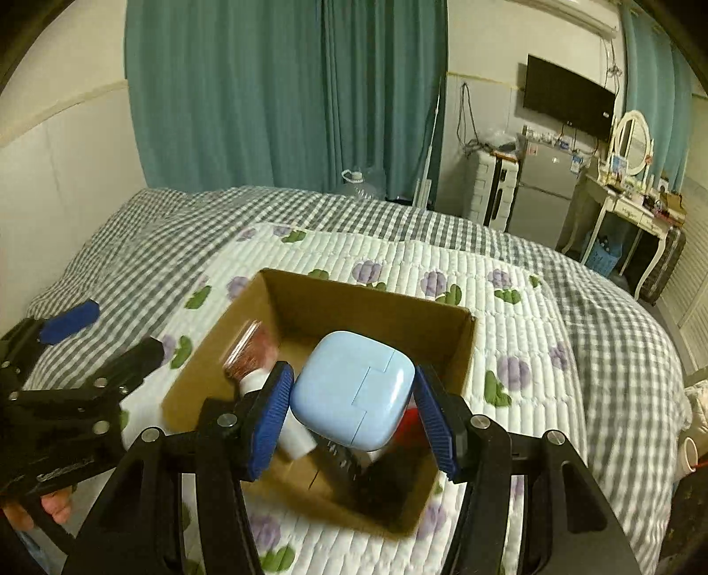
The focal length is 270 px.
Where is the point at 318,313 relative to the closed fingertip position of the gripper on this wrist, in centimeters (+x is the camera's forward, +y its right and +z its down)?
(16.3, -3.9, -1.9)

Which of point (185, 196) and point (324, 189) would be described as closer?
point (185, 196)

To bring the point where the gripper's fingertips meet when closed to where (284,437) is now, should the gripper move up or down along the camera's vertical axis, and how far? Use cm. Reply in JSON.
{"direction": "down", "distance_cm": 9.6}

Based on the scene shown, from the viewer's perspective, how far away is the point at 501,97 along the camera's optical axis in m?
1.28

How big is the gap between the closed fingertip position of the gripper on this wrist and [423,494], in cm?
10.2

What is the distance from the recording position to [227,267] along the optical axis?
39.9cm

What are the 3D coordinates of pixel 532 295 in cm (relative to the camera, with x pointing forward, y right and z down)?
(35.0, 27.1, -0.3)

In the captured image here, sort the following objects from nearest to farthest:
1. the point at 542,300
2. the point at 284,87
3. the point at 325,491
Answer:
the point at 325,491 < the point at 542,300 < the point at 284,87

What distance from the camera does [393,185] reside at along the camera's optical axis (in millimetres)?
2059

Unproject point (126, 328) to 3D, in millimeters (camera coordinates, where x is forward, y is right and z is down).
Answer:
(269, -303, 42)

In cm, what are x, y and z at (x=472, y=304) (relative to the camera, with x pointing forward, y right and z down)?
(34.9, 16.3, 1.1)

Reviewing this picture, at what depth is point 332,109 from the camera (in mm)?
1762

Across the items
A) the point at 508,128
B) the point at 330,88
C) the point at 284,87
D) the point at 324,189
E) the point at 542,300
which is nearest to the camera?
the point at 542,300

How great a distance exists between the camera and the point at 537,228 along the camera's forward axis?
1.45 m

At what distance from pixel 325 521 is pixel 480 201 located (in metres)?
1.71

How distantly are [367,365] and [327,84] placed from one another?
2260mm

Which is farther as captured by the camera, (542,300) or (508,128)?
(508,128)

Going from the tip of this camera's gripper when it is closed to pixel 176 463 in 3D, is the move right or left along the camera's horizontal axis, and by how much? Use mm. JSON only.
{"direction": "left", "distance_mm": 55}

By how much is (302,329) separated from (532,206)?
5.558 ft

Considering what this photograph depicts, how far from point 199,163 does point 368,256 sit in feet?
3.52

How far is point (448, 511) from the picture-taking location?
0.18 meters

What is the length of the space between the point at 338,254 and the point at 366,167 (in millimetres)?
1886

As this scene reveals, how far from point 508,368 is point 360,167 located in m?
2.11

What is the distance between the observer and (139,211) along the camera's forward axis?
621 millimetres

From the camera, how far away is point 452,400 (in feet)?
0.28

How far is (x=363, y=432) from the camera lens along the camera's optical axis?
0.316 feet

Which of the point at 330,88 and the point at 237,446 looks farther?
the point at 330,88
